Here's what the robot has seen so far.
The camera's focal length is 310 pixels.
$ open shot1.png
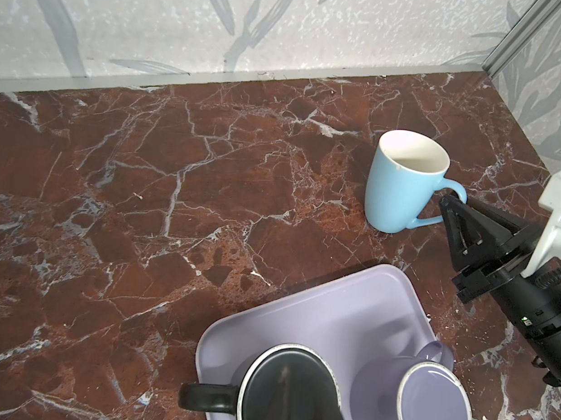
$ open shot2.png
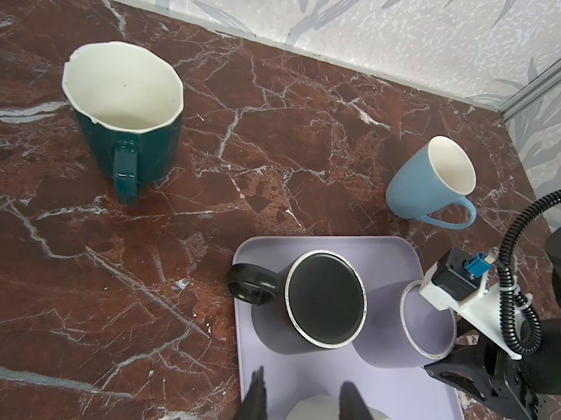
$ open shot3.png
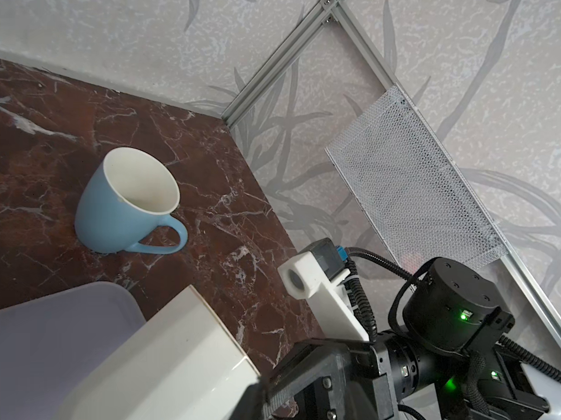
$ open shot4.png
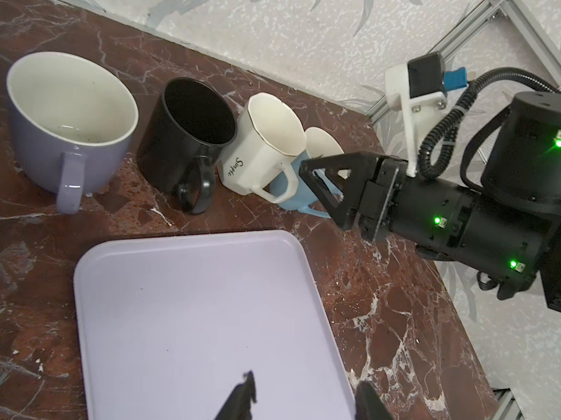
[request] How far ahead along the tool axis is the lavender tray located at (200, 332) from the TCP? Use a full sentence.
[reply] Counting only the direction the gripper points, the lavender tray located at (200, 332) is ahead of the jaw tips by 17.1 cm.
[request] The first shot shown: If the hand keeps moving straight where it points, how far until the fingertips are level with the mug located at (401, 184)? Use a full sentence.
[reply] Depth-wise, along the approach, the mug located at (401, 184) lies in front of the fingers by 26.4 cm.
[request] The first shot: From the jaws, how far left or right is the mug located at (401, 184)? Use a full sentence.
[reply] I need to move sideways to line up with the mug located at (401, 184), and the move is 11.1 cm right.
